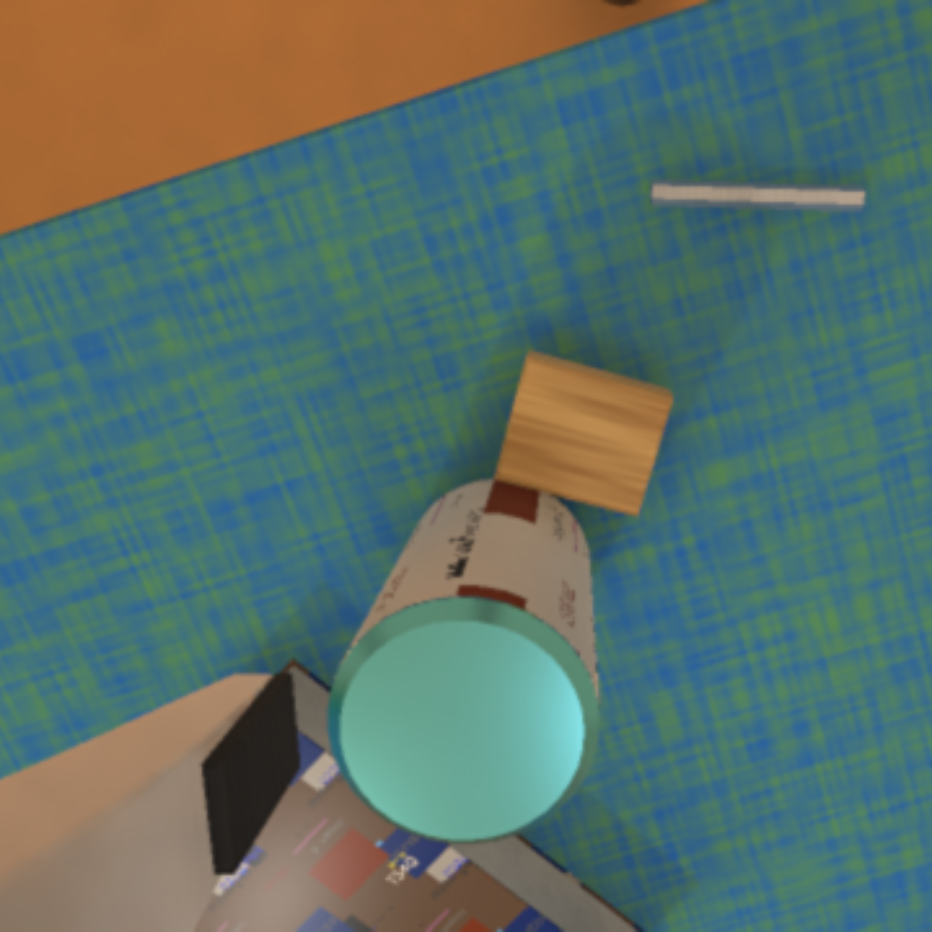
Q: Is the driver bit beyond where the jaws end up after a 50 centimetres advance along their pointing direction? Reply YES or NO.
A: NO.
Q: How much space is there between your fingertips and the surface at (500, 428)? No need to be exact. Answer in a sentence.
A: Distance from the claw tips to the surface at (500, 428) is estimated at 21 centimetres.
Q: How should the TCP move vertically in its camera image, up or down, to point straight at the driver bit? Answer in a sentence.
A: To point right at the driver bit, the image-frame shift for the gripper is up.
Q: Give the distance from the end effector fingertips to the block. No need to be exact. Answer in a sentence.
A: The distance from the fingertips to the block is 19 centimetres.
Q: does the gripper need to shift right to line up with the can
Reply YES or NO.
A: NO.
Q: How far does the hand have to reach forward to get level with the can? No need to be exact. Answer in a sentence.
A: The axial distance from the jaws to the can is 9 centimetres.
